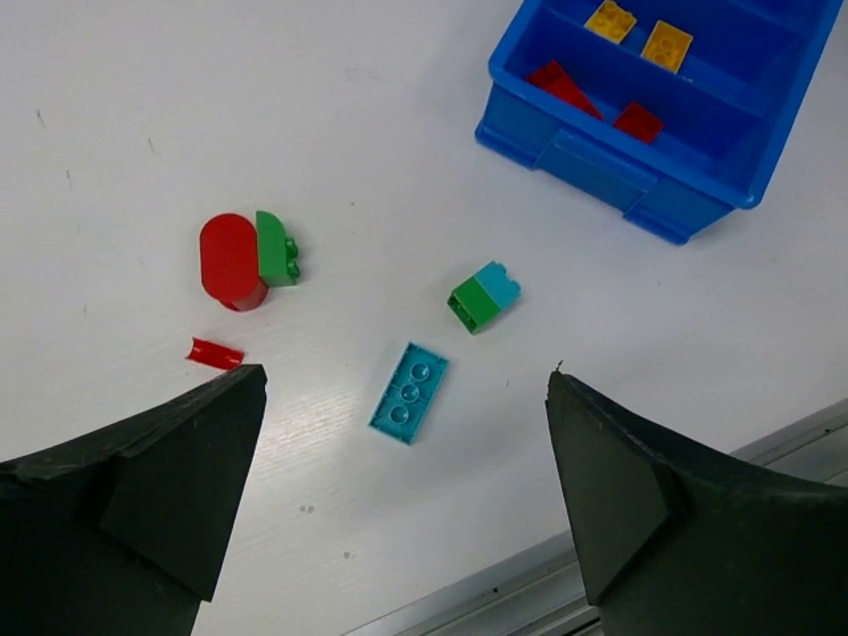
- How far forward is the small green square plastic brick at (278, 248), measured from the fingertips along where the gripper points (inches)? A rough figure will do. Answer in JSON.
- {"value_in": 7}
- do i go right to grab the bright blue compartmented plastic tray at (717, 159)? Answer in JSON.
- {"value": true}
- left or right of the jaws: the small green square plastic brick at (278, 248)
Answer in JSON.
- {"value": "left"}
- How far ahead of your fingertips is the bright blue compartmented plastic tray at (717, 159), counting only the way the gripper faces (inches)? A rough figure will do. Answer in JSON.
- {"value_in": 11}
